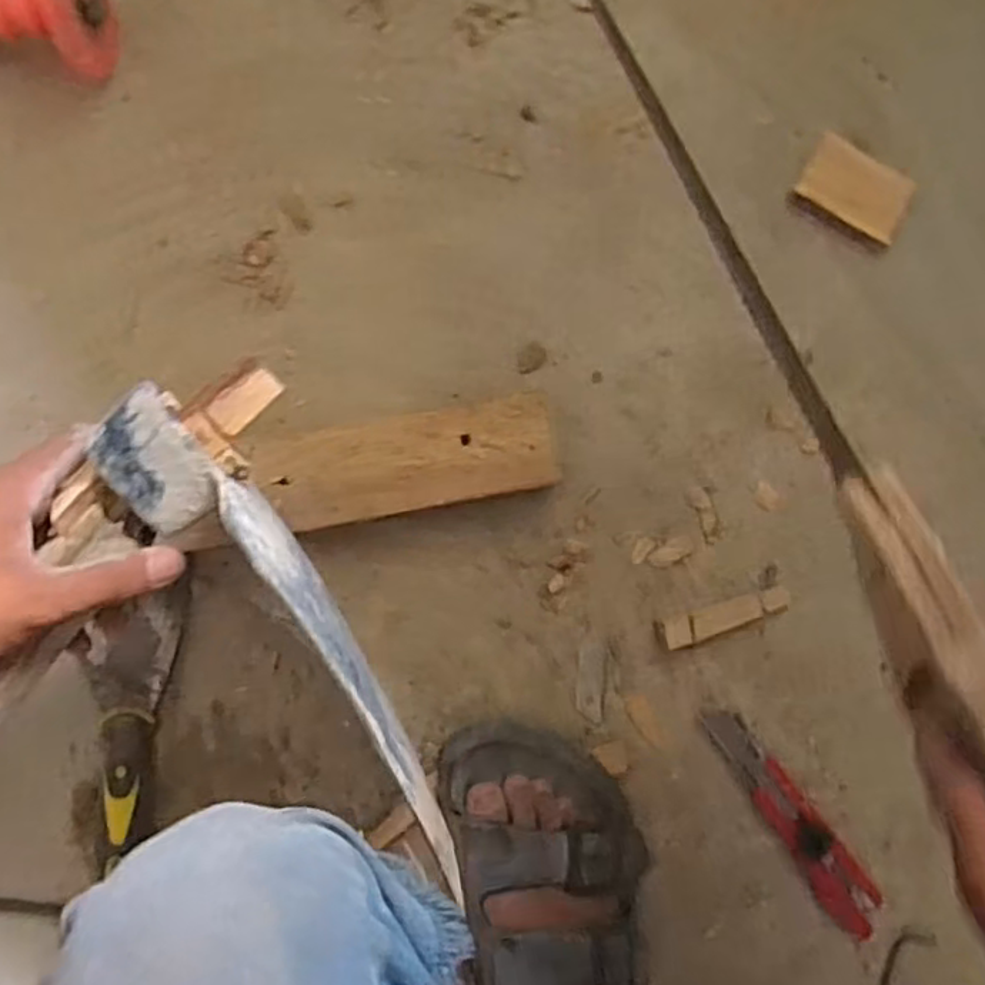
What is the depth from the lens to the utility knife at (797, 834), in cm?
57.1
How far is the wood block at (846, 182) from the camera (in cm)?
58.9
